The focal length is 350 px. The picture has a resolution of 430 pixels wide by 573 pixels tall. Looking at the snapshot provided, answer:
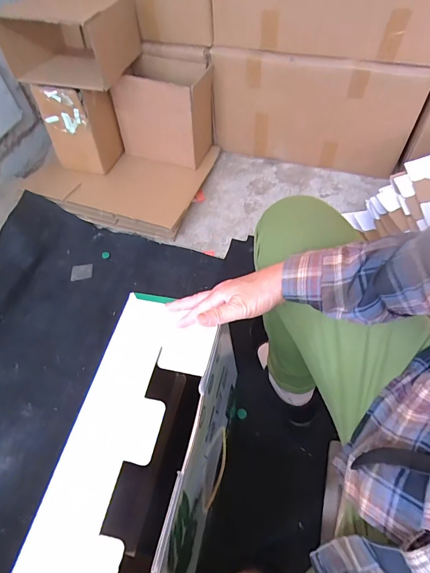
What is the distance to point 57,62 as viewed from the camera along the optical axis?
99.0 cm

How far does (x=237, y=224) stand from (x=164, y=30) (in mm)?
589

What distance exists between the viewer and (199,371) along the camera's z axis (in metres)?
0.438

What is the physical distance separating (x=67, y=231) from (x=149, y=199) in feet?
0.921

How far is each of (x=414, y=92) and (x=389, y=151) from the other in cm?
23.2

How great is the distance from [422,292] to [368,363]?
166 millimetres

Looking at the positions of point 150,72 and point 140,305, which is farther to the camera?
point 150,72

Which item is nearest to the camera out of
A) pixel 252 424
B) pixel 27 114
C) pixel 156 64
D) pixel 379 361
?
pixel 379 361

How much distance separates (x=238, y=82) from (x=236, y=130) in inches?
6.86

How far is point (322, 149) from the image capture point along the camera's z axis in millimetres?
1168

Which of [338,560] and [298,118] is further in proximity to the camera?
[298,118]

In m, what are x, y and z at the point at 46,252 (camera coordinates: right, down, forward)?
(-0.489, -0.100, 1.015)

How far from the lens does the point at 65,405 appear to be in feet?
2.529

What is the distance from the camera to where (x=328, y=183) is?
1081mm

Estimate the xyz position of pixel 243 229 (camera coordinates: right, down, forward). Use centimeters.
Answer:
(8.5, -16.9, 103.0)

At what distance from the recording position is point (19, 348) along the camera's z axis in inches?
33.32

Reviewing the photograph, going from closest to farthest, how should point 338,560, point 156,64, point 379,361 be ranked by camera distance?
point 338,560 → point 379,361 → point 156,64

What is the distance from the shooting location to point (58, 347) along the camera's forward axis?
2.793ft

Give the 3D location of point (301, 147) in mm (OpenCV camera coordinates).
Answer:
(292, -470, 1179)

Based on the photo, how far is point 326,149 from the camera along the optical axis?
1166mm

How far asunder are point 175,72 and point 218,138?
24.1cm

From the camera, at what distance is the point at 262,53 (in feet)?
2.973

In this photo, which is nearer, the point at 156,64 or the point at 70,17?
the point at 70,17
